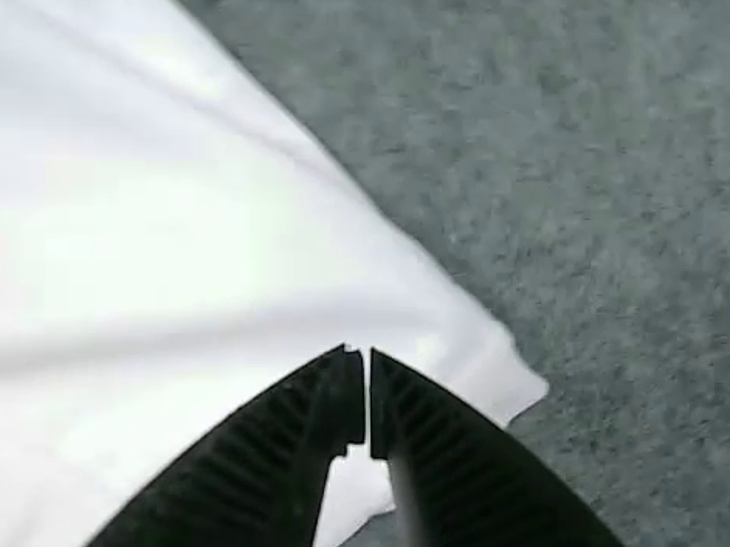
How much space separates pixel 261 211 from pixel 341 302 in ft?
0.115

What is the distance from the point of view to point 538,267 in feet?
0.699

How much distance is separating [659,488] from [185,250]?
0.562ft

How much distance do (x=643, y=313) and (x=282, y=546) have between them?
0.166 meters

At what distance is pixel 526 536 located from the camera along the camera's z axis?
0.087 m

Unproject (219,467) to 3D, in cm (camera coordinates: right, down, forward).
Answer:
(-2.0, 2.7, 10.1)

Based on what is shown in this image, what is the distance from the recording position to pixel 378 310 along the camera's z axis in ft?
0.685

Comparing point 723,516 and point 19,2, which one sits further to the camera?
point 723,516

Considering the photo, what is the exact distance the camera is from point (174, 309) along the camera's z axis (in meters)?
0.202

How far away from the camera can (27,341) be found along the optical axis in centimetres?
19.9

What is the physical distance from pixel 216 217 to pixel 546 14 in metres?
0.111

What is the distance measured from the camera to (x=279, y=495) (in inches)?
3.73

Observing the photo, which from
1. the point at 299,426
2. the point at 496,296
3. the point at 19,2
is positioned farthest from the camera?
the point at 496,296

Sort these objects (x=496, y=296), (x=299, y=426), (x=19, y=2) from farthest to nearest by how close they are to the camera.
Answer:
(x=496, y=296) → (x=19, y=2) → (x=299, y=426)

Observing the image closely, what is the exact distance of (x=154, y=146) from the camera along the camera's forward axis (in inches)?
7.71

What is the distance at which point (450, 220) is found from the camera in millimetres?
207

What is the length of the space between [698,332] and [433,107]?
4.47 inches

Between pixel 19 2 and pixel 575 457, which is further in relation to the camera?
pixel 575 457

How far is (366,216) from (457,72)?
0.161ft

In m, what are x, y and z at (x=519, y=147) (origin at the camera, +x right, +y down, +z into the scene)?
(0.046, -0.037, 0.207)

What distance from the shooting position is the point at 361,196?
0.203 meters

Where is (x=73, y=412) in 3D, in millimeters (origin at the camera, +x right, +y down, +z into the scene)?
(-81, 39, 203)

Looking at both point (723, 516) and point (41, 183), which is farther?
point (723, 516)
